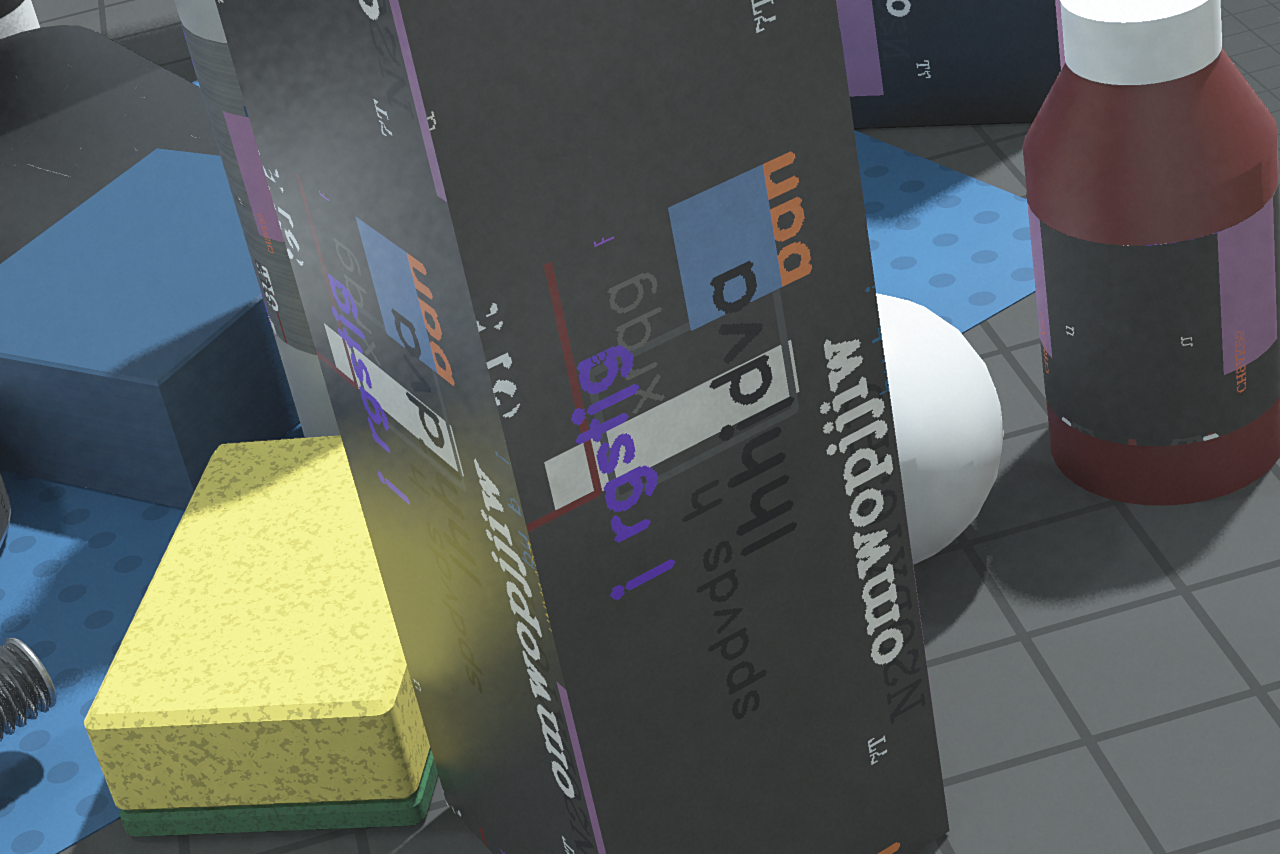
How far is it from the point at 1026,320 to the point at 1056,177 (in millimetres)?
101

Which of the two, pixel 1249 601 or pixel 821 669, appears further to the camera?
pixel 1249 601

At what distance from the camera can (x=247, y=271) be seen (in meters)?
0.569

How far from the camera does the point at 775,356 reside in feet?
1.168

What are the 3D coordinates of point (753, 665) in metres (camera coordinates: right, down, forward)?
(0.018, 0.038, 0.379)

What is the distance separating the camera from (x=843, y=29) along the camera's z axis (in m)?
0.641

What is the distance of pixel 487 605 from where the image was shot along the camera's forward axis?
37.5 centimetres

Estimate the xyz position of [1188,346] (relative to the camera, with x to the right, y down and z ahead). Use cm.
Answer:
(10.8, -1.6, 47.0)

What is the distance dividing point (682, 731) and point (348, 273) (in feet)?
0.292

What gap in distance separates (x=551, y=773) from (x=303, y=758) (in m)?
0.074

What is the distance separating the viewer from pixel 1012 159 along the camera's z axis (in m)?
0.629

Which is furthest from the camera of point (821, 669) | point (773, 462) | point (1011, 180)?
point (1011, 180)

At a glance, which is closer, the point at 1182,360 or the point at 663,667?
the point at 663,667

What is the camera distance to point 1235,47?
7.322 ft

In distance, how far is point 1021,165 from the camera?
0.625m

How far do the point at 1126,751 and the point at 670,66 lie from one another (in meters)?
0.174

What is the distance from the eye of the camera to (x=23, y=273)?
0.589m
